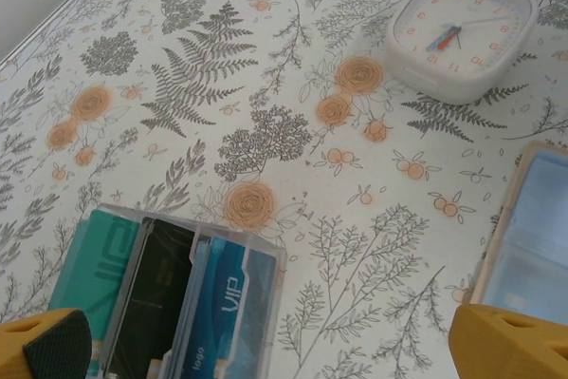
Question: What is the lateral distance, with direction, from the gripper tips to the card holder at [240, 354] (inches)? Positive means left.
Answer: 0.6

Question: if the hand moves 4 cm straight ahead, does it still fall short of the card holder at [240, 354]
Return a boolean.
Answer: true

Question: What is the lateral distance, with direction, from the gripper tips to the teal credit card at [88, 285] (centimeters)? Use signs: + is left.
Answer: 10.6

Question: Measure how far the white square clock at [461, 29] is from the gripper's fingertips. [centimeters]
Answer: 28.6

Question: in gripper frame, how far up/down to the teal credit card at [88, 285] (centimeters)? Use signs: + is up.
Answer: -7.6

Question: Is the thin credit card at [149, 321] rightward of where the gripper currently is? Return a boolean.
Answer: false

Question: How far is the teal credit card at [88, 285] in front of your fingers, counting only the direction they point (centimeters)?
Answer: 10.4

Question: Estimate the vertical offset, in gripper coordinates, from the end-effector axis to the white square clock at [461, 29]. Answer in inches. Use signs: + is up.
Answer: 2.3

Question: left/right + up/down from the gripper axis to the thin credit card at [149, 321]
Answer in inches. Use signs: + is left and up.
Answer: 2.7, -3.6

